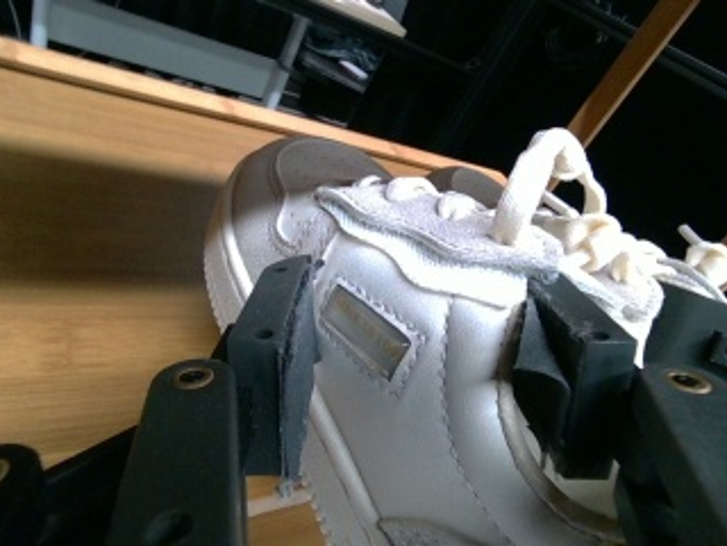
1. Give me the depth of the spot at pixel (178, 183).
21.0 cm
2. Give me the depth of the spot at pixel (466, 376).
8.4 cm
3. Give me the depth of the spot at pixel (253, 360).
7.2 cm
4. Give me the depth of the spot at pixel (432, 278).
9.2 cm
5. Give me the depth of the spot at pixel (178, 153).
22.7 cm
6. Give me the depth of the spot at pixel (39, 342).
12.8 cm
